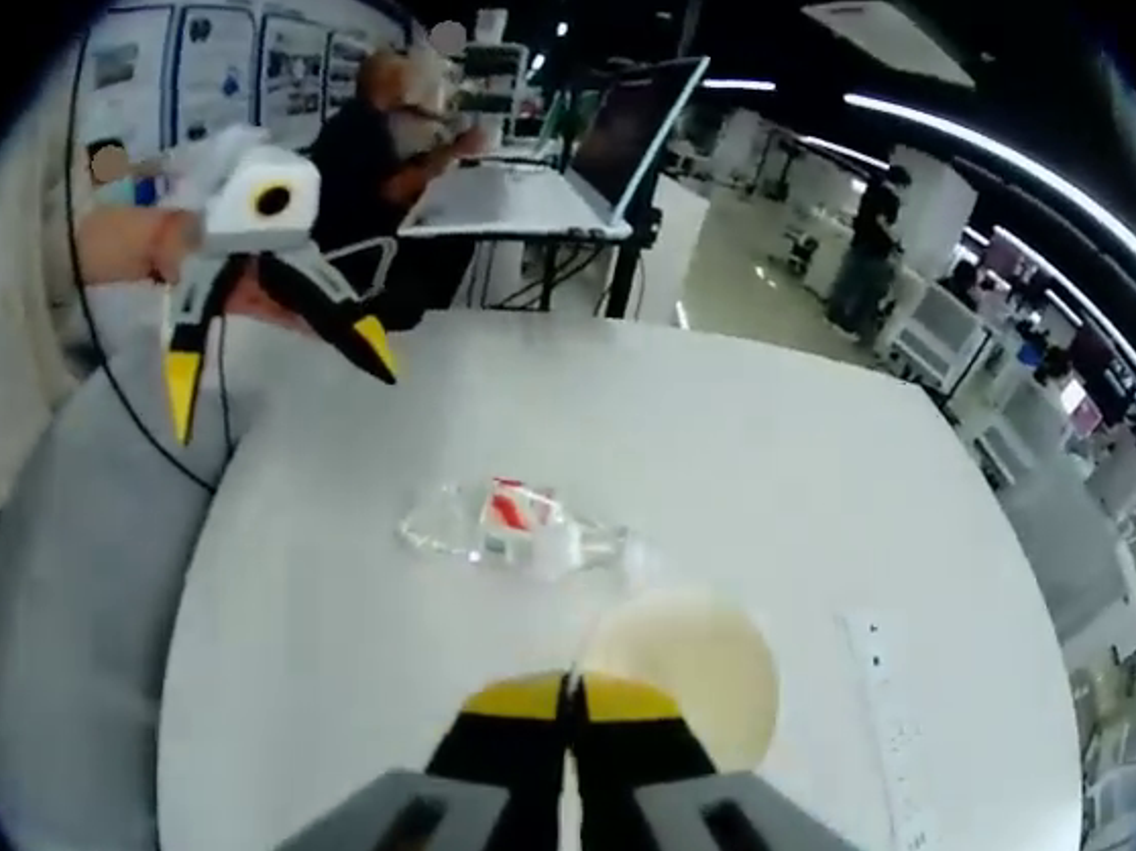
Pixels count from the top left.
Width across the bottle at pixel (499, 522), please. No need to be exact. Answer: The bottle at pixel (499, 522): about 6 centimetres.
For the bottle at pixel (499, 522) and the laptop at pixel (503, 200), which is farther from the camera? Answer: The farther one is the laptop.
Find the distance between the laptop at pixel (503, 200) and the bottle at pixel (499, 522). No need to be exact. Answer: 45 centimetres
